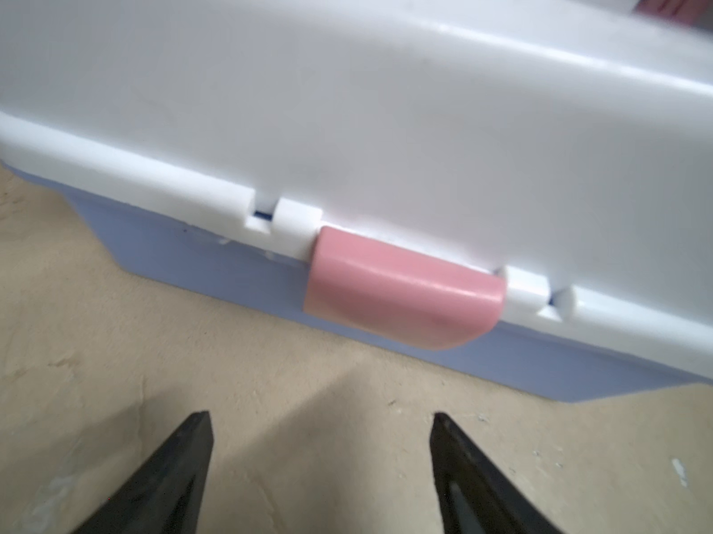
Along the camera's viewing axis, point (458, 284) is 82 mm out.
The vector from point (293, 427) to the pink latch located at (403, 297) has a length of 82 mm.
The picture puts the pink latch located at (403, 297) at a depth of 80 mm.
